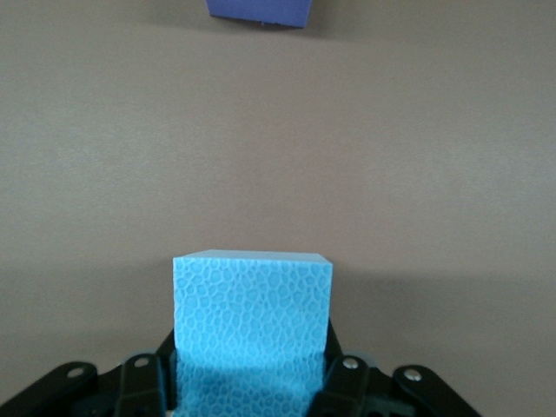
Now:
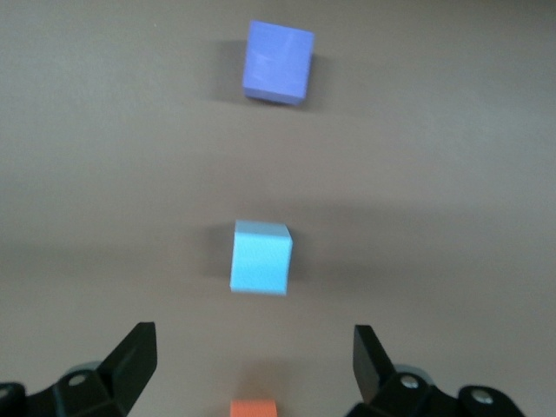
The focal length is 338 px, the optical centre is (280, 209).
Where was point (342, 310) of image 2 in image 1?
out of view
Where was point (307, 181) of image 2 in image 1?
[334, 163]
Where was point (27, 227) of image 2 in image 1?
out of view
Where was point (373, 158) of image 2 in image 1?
[451, 117]
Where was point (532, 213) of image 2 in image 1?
out of view
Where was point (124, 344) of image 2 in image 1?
on the gripper
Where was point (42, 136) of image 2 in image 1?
out of view
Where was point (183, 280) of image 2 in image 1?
hidden
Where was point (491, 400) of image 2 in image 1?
on the gripper
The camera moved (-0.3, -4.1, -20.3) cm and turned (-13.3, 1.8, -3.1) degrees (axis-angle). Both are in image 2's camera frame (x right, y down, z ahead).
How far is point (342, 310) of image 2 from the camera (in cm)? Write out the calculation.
In image 1: out of view, so can't triangulate
Estimated depth ≈ 43.6 cm
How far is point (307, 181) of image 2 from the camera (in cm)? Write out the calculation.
In image 1: (334, 163)
Lens distortion: small
With the camera's turn undone = (334, 163) rotated by (13.3, -1.8, 3.1) degrees = (331, 82)
Parallax in y = 82 - 181 = -99 px
Pixels from centre = 82 - 209 = -127 px
Depth = (focal length · move down - pixels from centre · move ahead) / parallax = (338 · (-4.1) - (-127) · (-20.3)) / (-99) = (-1385.8 - 2578.1) / (-99) = -3963.9 / (-99) = 40.0 cm
